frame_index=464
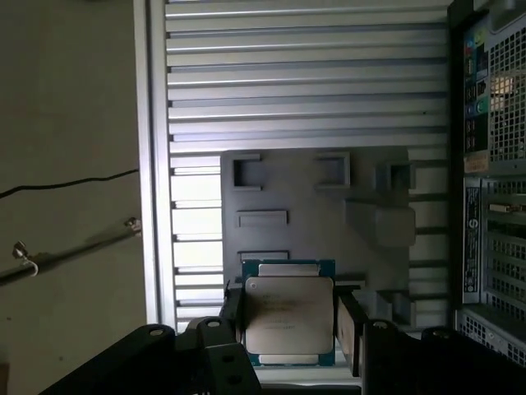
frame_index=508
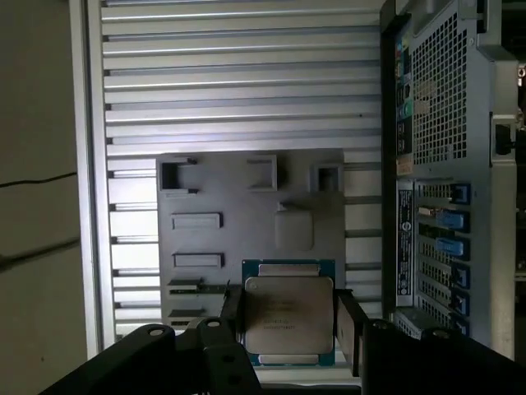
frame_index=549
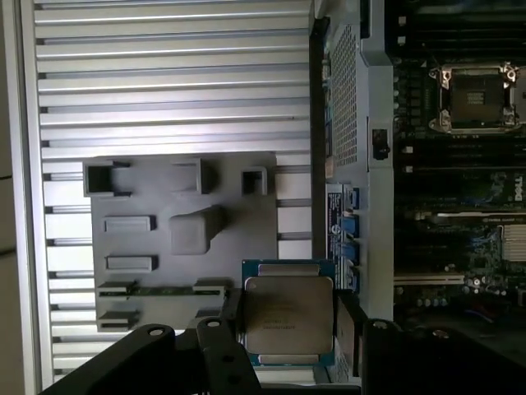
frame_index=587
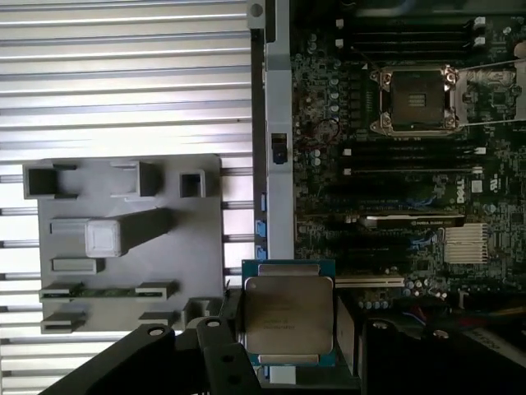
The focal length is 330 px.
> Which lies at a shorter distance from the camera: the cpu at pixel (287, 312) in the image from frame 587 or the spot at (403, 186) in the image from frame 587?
cpu at pixel (287, 312) in the image from frame 587
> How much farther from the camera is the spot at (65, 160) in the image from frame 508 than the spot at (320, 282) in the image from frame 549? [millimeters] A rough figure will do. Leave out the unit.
1042
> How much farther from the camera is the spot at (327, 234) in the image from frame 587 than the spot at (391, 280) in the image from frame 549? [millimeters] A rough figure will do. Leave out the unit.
151
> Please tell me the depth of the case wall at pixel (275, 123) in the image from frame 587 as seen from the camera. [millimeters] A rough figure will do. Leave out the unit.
208
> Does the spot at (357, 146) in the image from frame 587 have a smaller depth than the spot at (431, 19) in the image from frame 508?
no
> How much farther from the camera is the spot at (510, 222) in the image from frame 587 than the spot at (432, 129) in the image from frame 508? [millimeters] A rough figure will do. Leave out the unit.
84
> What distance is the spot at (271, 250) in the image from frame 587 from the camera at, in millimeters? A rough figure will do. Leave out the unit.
213
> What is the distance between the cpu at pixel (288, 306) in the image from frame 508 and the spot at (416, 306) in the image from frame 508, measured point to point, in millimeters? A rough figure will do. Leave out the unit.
263
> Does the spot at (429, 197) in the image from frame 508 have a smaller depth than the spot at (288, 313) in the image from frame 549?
no
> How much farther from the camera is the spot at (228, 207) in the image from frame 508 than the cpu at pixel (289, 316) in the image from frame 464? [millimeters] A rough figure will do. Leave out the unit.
222
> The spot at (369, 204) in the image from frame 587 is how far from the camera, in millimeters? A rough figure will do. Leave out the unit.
362
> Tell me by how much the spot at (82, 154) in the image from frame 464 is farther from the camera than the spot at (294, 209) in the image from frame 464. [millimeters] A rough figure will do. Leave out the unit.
819
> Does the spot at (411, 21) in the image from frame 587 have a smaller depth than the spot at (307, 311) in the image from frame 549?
no
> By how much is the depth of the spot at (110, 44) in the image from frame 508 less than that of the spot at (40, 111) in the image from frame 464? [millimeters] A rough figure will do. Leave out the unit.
813
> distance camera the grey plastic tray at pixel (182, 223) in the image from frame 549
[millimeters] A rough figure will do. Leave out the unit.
240
